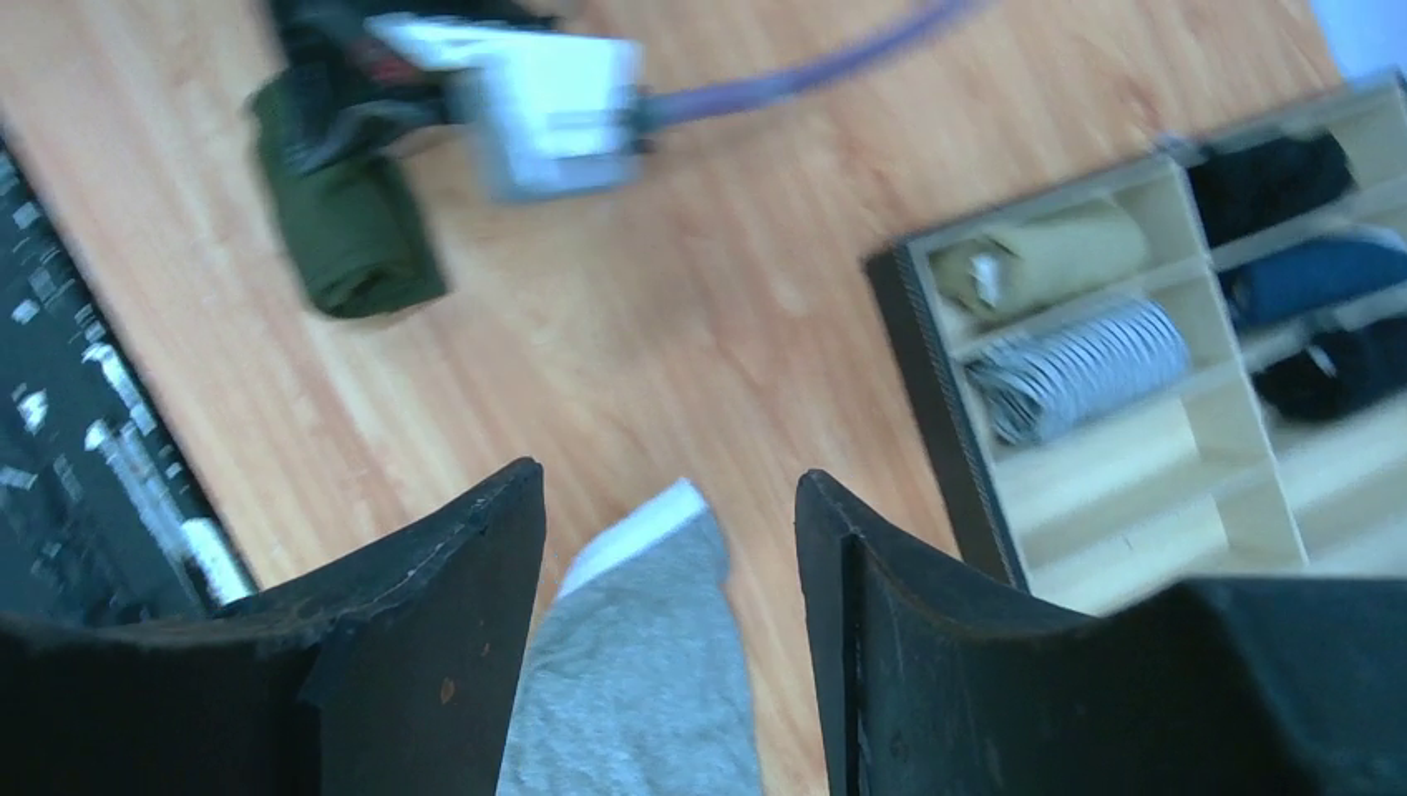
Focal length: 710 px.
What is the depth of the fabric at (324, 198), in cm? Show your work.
Actual size ≈ 5.7 cm
Opposite edges: (276, 216), (399, 172)
Size in the image = sqrt((399 - 276)^2 + (216 - 172)^2) = 131 px
Distance = focal length * actual size / size in the image = 710 * 5.7 / 131 = 30.9 cm
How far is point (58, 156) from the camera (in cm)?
31.8
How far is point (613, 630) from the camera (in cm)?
34.0
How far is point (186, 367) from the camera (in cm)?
32.5
